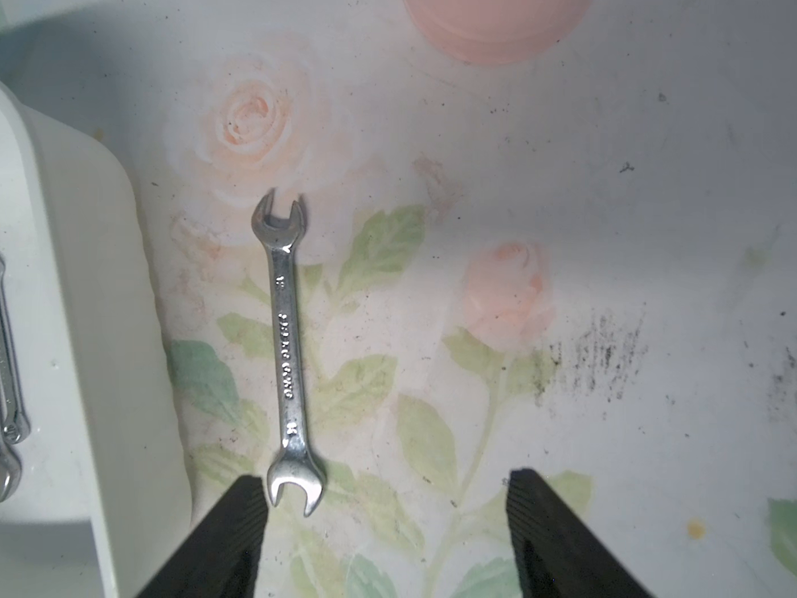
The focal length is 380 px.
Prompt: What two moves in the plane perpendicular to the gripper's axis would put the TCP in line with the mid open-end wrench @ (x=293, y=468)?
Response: 4.2 centimetres to the left, 8.4 centimetres down

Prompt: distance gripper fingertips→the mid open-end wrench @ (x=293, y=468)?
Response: about 11.6 centimetres

